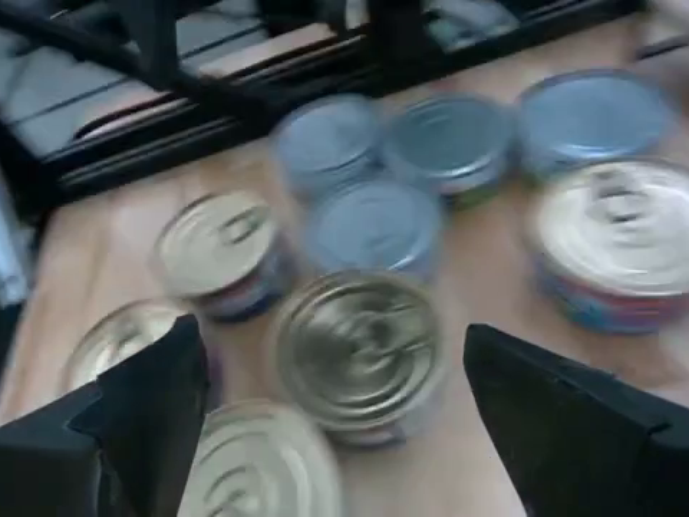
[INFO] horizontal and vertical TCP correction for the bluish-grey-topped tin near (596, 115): right: 0.17 m; up: 0.04 m
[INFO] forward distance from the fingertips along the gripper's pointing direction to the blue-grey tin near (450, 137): 0.22 m
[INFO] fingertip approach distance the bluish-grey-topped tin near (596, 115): 0.20 m
